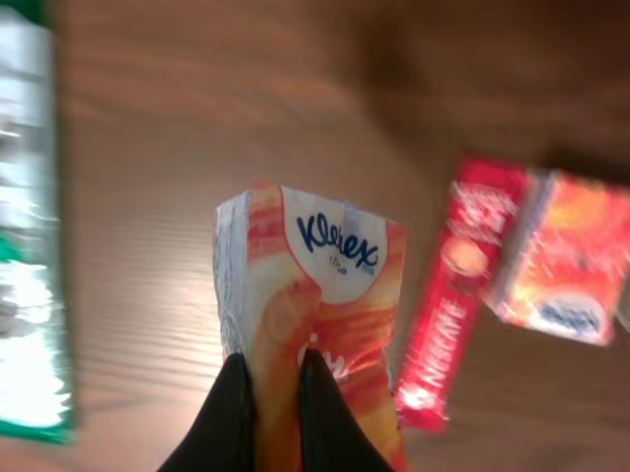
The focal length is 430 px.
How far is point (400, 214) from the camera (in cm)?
23.0
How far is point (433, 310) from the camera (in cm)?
23.9
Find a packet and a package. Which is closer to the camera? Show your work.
Packet: pixel (591, 222), depth ≈ 19.3 cm
Package: pixel (488, 189), depth ≈ 22.0 cm
Comparison: 19.3 < 22.0
Answer: packet
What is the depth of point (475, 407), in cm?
25.2
